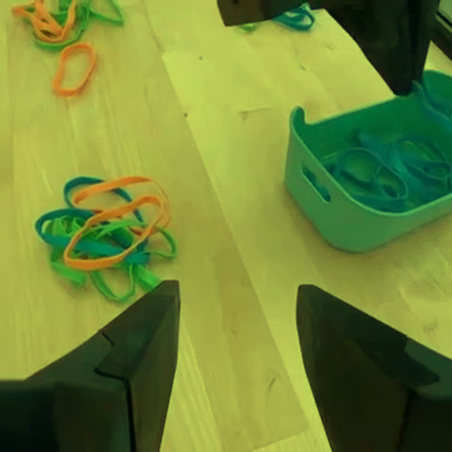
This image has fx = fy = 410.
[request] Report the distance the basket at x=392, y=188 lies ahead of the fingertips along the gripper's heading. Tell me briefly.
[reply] Close to 19.8 cm.
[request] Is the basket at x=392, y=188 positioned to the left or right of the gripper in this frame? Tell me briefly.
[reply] The answer is right.
